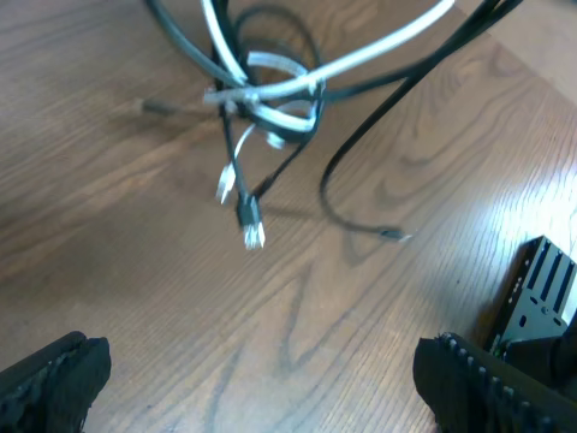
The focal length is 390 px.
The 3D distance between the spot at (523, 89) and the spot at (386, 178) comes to 39.3 centimetres.
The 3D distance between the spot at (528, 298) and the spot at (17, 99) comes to 60.2 centimetres.
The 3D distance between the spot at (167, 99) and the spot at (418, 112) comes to 35.9 centimetres.
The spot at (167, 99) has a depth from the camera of 44.1 centimetres.
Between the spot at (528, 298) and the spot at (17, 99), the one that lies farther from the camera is the spot at (528, 298).
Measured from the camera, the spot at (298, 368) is 36.9 centimetres away.
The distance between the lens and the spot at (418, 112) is 58.4 centimetres.
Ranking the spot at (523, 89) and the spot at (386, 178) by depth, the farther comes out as the spot at (523, 89).
